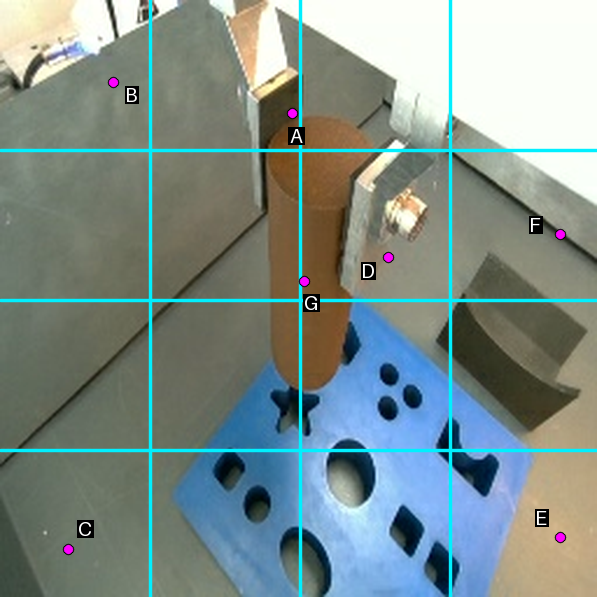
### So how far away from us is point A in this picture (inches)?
Close to 5.7in.

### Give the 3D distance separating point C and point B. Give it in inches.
Approximately 12.4in.

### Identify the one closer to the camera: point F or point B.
Point B is nearer.

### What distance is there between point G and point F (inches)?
It's about 21.4in.

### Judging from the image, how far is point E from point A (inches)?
Roughly 15.7in.

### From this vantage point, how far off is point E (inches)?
I'd estimate 13.6in.

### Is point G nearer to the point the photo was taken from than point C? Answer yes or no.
yes

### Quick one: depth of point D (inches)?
Roughly 19.2in.

